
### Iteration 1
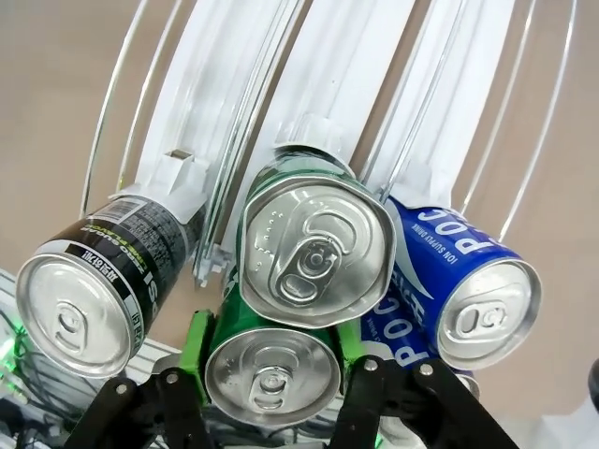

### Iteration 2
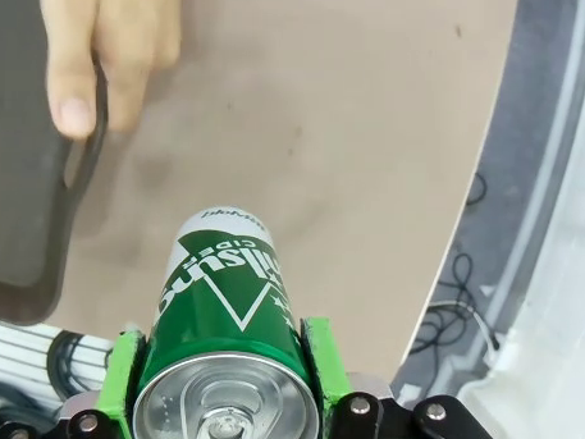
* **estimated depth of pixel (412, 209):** 54 cm
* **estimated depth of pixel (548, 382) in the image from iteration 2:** 143 cm
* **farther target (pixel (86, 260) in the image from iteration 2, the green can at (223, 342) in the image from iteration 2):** pixel (86, 260) in the image from iteration 2
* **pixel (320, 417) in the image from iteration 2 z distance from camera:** 11 cm
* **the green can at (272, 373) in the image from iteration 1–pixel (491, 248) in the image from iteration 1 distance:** 9 cm
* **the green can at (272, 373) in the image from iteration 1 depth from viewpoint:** 11 cm
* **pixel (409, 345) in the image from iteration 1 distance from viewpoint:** 14 cm
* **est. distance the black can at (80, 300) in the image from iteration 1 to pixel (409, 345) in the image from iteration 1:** 14 cm
